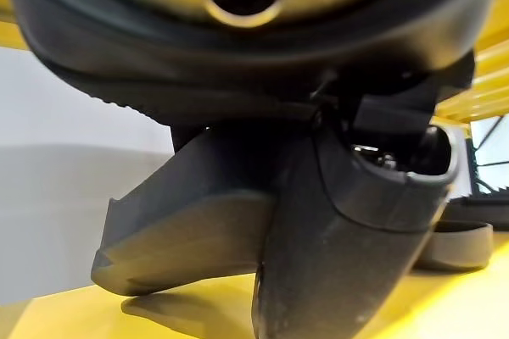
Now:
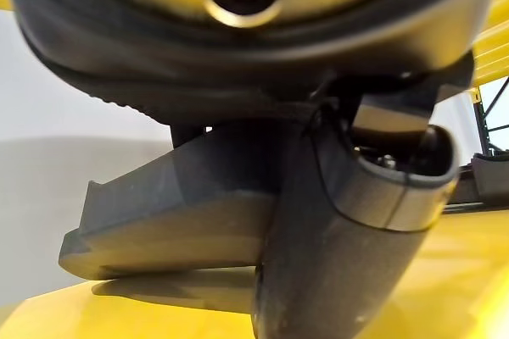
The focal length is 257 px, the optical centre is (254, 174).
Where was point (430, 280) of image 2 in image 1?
hidden
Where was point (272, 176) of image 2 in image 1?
moved
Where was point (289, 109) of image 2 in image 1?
on the gripper
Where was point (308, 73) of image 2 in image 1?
on the gripper
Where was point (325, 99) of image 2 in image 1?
on the gripper
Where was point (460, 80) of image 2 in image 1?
on the gripper
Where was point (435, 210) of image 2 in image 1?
on the gripper
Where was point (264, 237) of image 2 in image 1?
on the gripper
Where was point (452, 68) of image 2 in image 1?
on the gripper
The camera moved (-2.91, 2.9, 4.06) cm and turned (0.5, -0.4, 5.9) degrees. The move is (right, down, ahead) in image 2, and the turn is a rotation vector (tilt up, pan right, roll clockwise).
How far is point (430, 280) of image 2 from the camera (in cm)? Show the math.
Same point in image 1: hidden, so can't triangulate
Estimated depth ≈ 13.6 cm
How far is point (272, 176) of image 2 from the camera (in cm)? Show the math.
Same point in image 1: it moved, so can't triangulate
Estimated depth ≈ 8.8 cm
